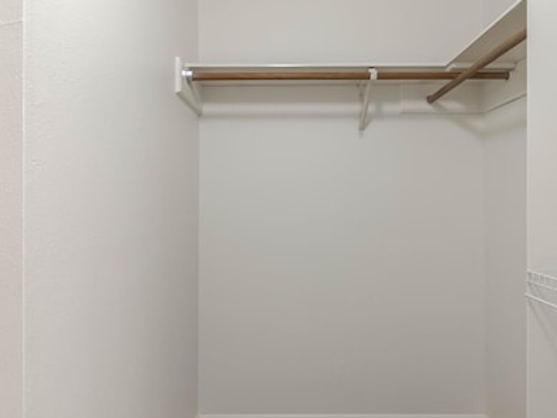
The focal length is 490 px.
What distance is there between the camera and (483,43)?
2075 mm

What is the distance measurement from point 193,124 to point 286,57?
62cm

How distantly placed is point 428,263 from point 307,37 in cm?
136

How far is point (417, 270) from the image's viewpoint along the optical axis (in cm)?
266

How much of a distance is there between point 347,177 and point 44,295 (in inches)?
76.6

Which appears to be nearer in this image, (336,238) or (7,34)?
(7,34)

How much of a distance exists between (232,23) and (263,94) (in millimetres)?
421

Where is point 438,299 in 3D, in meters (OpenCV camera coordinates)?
(0.84, 0.48, 2.65)

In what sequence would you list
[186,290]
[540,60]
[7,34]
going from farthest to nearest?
[186,290] > [540,60] > [7,34]

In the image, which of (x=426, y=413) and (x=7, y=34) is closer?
(x=7, y=34)

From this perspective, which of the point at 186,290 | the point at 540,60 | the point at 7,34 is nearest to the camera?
the point at 7,34

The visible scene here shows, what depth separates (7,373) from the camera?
0.81 meters

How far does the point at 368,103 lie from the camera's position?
2514mm

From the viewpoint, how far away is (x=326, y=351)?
264 centimetres

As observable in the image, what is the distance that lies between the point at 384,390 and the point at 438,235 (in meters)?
0.87

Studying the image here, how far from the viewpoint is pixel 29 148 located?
0.84m

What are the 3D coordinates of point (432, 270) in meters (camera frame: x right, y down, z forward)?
(0.81, 0.33, 2.65)

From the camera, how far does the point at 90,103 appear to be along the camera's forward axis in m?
1.10

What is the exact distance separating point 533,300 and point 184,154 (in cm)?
147

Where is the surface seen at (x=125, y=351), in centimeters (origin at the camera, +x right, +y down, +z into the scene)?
(-43, 40, 135)

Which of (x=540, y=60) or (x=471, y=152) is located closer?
(x=540, y=60)

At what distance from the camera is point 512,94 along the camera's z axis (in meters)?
2.32

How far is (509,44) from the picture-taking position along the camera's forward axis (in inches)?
70.6
